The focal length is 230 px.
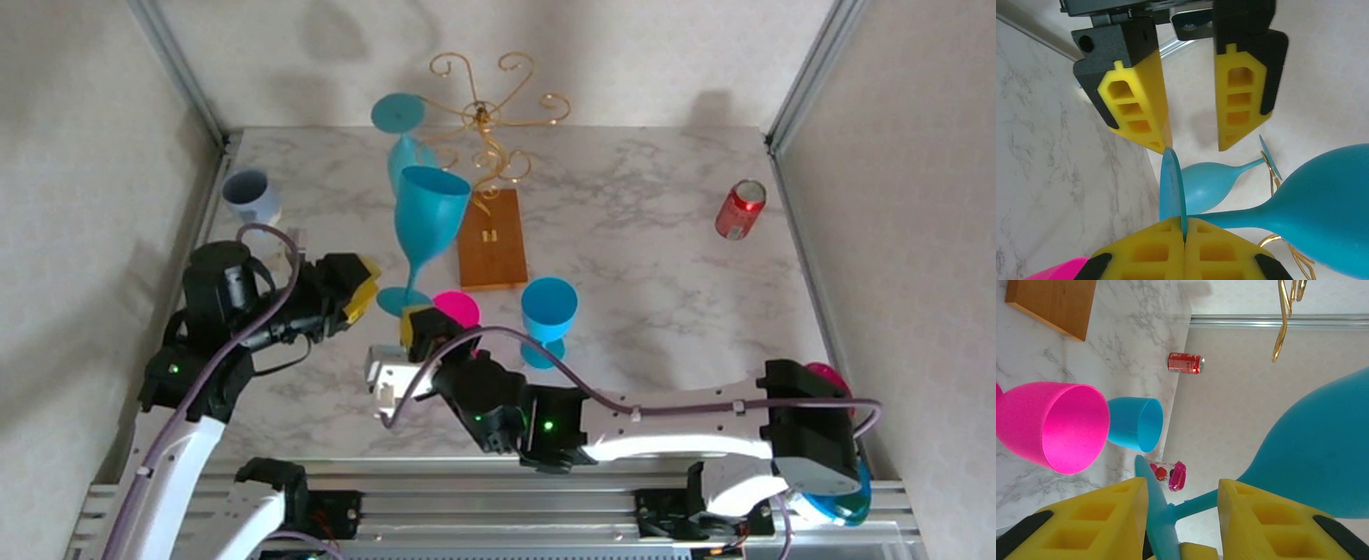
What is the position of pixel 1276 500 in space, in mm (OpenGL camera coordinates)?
(30, -26, -71)

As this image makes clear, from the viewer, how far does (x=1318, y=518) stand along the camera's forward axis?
61 millimetres

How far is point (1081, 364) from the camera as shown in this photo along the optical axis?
1.352 ft

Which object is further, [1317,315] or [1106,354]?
[1317,315]

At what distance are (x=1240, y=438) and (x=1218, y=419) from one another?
0.11m

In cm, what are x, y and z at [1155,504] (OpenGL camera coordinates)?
(-1.3, -4.1, -11.0)

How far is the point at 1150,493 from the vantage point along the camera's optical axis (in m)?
0.11

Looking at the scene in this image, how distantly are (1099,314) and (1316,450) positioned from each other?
45.3 centimetres

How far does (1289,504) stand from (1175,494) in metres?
0.84

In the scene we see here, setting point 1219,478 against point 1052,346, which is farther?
point 1219,478

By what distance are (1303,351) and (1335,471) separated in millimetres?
847

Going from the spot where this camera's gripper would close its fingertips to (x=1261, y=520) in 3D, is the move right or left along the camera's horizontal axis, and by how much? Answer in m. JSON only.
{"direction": "right", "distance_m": 0.023}

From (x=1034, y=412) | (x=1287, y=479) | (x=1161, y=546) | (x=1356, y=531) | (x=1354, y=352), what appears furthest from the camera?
(x=1354, y=352)

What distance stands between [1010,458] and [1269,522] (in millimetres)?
365

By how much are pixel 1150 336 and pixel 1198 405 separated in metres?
0.35

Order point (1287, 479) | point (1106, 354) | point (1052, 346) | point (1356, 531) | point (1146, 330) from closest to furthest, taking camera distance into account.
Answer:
point (1287, 479) → point (1052, 346) → point (1106, 354) → point (1146, 330) → point (1356, 531)

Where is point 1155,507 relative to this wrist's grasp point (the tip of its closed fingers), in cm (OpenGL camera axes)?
(-1.3, -1.2, -1.3)

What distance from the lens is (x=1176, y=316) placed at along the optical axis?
2.542ft

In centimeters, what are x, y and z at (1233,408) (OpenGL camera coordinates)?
(19.4, 4.1, -85.6)

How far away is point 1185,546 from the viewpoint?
0.13m

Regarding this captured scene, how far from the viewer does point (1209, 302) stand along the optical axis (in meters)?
0.85

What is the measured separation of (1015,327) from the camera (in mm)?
298

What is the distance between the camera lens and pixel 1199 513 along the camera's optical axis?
82.9 cm

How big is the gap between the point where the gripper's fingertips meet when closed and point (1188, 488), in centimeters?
79.6

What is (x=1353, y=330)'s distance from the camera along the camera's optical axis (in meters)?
0.78

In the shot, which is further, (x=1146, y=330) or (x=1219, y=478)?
(x=1219, y=478)

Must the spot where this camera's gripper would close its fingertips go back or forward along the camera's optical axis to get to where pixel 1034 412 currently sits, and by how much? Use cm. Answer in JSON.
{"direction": "forward", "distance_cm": 8.3}
